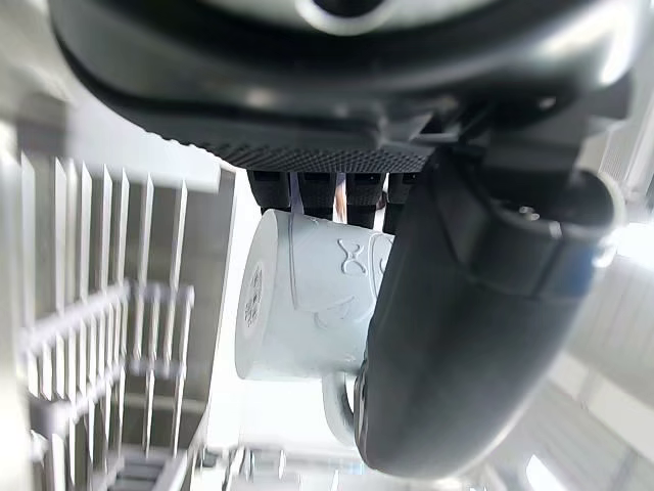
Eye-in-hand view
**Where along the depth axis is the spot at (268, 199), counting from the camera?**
The depth is 122 millimeters.

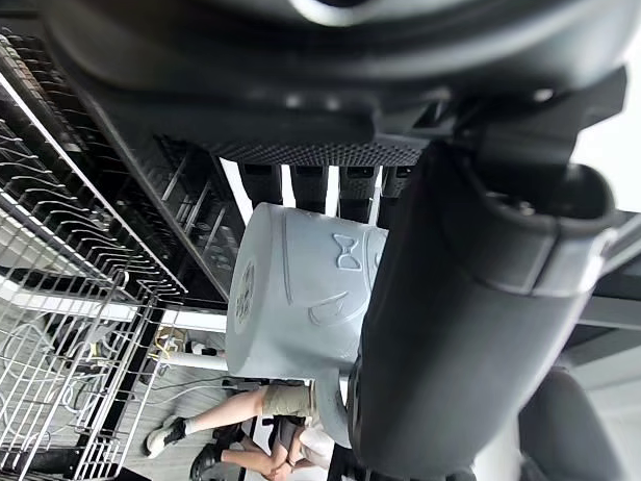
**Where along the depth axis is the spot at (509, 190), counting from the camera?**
The depth is 46 millimeters.

